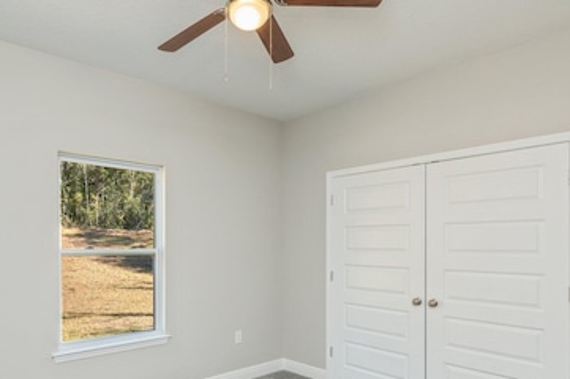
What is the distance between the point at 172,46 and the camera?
240 cm

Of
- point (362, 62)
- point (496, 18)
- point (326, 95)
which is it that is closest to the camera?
point (496, 18)

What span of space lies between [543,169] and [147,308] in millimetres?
3046

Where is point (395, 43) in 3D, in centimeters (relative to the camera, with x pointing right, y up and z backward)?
(70, 93, -306)

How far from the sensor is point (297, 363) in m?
4.26

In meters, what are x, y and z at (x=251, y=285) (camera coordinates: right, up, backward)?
(-0.34, -0.96, -4.22)

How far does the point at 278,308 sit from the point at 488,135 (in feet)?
8.15

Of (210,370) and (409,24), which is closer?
(409,24)

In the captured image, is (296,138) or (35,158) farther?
(296,138)

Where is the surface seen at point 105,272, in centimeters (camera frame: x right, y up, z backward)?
(-142, -65, -325)

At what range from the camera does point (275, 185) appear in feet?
15.0

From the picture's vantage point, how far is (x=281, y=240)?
4574 mm

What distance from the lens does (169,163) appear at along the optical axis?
3.66 meters

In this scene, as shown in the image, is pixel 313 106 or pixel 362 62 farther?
pixel 313 106

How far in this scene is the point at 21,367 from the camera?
264 cm

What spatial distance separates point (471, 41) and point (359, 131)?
1.17m

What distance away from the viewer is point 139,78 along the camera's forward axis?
138 inches

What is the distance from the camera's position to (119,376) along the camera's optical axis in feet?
10.3

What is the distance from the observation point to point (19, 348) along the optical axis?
2.65m

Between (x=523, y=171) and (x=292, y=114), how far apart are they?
2148 millimetres

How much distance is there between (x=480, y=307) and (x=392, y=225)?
92 cm

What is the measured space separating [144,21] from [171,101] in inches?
44.3

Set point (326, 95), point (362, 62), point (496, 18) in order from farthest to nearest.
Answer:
point (326, 95), point (362, 62), point (496, 18)
